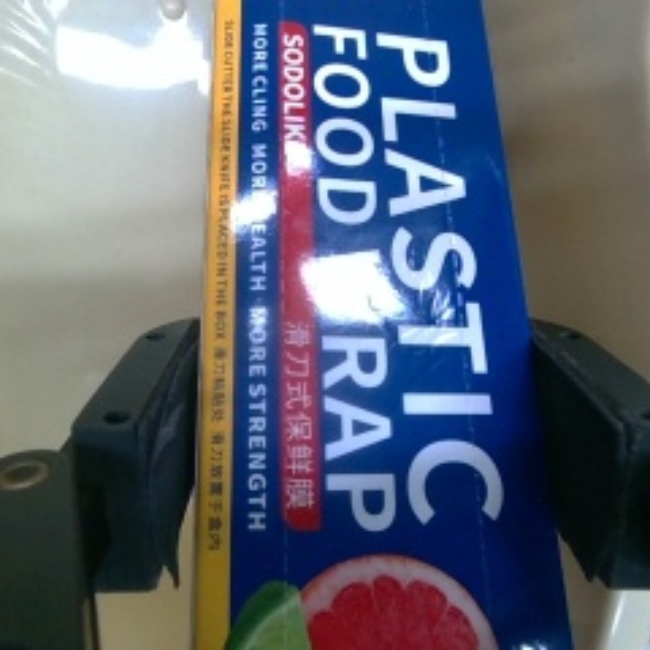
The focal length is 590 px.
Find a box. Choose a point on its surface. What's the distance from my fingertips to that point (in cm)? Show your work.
Where the fingertips would meet: pixel (351, 364), depth ≈ 11.4 cm
Box: pixel (377, 534), depth ≈ 7.6 cm
Ahead = object depth − fingertip depth = 7.6 − 11.4 = -3.8 cm
Right of the fingertips ≈ 0.0 cm
Down from the fingertips ≈ 2.0 cm
Straight-line distance = √(ahead² + right² + down²) = √((-3.8)² + 0.0² + 2.0²) = 4.3 cm
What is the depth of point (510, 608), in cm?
7.6
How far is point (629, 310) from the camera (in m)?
0.079
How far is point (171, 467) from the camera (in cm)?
7.9
